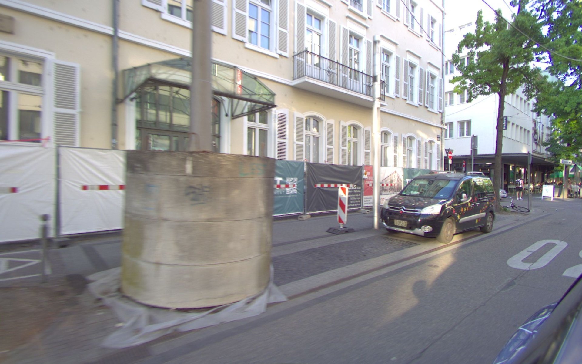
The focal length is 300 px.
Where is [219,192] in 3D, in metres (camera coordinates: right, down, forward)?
(-0.82, 0.17, 3.63)

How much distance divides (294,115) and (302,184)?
262cm

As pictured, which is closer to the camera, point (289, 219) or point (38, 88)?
point (38, 88)

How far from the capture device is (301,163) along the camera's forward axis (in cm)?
1060

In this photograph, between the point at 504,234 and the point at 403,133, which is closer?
the point at 504,234

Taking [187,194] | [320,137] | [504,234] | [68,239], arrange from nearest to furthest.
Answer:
[187,194] < [68,239] < [504,234] < [320,137]

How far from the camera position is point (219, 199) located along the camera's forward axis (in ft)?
11.9

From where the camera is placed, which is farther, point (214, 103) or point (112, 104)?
point (112, 104)

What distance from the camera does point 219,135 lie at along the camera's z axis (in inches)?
378

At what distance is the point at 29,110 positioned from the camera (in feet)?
21.8

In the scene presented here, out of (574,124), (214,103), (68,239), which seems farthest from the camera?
(574,124)

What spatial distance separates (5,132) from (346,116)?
11281mm

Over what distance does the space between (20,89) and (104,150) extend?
2.11 metres

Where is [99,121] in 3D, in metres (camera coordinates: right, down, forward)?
(-4.57, -1.32, 7.32)

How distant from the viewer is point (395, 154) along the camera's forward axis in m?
16.1

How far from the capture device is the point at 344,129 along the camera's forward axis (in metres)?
13.3

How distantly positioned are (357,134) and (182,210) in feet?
39.1

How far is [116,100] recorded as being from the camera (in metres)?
7.52

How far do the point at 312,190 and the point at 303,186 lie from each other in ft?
2.79

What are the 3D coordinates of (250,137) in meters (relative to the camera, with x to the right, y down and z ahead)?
(-1.27, -1.35, 10.40)

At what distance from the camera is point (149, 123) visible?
8290 millimetres

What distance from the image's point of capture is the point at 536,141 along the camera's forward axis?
37850mm

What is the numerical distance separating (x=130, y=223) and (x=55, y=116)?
4.73 metres
